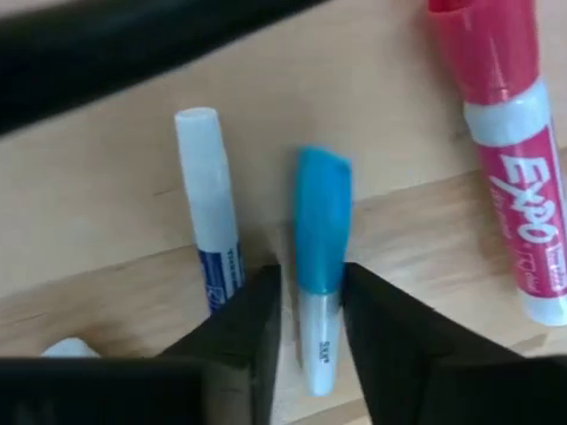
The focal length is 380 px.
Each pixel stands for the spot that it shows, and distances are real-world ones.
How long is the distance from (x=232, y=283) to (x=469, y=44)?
0.074 meters

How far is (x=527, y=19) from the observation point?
0.240ft

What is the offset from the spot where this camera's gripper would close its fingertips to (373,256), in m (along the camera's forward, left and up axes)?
(0.004, -0.018, 0.007)

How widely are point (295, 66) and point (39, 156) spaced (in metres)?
0.055

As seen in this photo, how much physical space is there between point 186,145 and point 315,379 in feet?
0.275

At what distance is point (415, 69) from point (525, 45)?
0.071 feet

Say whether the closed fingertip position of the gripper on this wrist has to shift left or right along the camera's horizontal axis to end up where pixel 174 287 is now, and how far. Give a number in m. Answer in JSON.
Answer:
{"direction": "left", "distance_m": 0.037}

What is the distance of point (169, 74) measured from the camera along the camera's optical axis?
2.95 inches

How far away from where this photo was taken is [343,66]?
0.084m

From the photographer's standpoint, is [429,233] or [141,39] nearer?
[141,39]

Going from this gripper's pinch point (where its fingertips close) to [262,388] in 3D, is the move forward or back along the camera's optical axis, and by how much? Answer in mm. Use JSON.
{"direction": "back", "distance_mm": 39}

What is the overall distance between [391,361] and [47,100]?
81 millimetres

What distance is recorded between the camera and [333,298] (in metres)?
0.104

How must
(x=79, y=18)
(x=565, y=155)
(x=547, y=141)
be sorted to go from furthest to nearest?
(x=565, y=155), (x=547, y=141), (x=79, y=18)

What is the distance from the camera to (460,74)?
0.269 feet

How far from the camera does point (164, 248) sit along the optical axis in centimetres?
9.3

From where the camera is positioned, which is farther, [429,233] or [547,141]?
[429,233]

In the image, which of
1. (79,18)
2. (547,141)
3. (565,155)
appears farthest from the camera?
(565,155)

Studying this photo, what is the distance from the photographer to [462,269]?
12.7 centimetres

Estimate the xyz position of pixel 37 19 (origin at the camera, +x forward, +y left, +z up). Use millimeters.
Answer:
(65, 42, 33)

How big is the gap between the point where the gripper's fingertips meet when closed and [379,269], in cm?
2.2

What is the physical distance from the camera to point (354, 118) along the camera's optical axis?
90 mm

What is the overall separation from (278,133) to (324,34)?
2.3 centimetres

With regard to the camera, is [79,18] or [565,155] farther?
[565,155]

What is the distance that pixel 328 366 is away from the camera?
118 millimetres

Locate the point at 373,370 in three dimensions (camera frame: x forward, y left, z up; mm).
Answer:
(81, -19, -34)

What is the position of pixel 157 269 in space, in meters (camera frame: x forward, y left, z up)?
(0.096, 0.032, -0.014)
